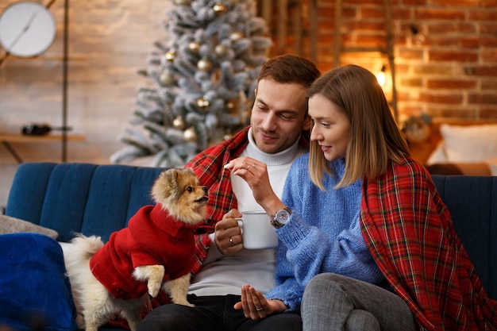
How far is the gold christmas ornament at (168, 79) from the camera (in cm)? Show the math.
Endpoints: (159, 78), (174, 78)
Physical size ≈ 9.7 cm
Size in pixels = 174 - 159 = 15 px
Focal length ≈ 650 px
Depth = focal length × physical size / size in pixels = 650 × 9.7 / 15 = 420.3 cm
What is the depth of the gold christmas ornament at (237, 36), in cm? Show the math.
Endpoints: (230, 38), (242, 33)
Physical size ≈ 8.4 cm
Size in pixels = √((242 - 230)² + (38 - 33)²) = 13 px
Depth = focal length × physical size / size in pixels = 650 × 8.4 / 13 = 420.0 cm
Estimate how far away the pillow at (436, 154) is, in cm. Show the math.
Endpoints: (441, 140), (441, 163)
Physical size ≈ 16.3 cm
Size in pixels = 163 - 140 = 23 px
Depth = focal length × physical size / size in pixels = 650 × 16.3 / 23 = 460.7 cm
